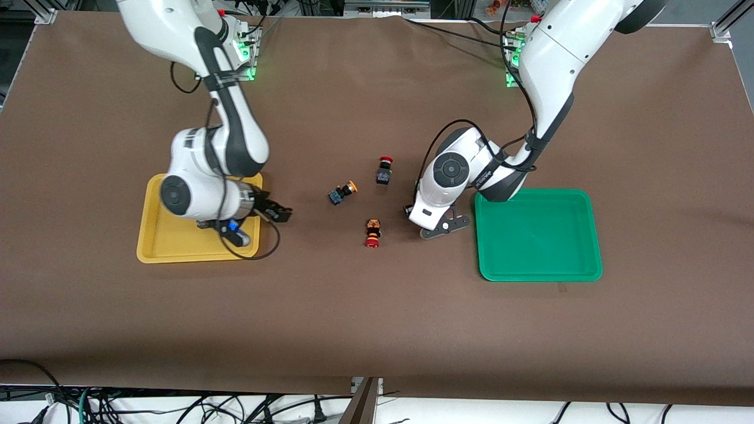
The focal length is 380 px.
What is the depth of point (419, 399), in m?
0.95
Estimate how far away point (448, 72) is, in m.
1.26
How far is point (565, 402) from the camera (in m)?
0.95
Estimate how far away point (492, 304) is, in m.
1.02
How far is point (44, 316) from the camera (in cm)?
101.4
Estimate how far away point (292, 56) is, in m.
1.28
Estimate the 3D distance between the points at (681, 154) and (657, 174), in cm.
11.6
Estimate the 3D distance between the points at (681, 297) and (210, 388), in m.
1.25
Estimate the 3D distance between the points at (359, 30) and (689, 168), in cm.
112.0
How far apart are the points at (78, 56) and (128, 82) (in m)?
0.21
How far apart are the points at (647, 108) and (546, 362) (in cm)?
86.0
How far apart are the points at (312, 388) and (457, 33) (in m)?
1.19
